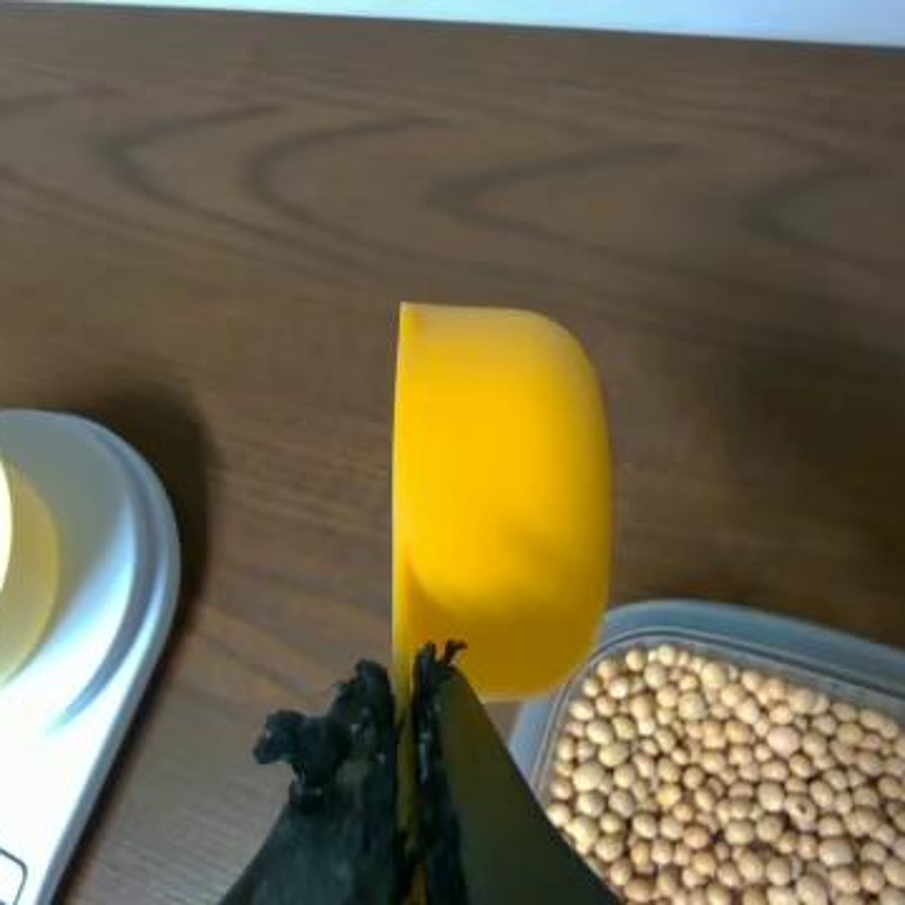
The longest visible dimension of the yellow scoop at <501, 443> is 5.9 centimeters.
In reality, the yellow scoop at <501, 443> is 3.1 centimeters wide.
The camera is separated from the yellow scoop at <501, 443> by 11.3 centimeters.
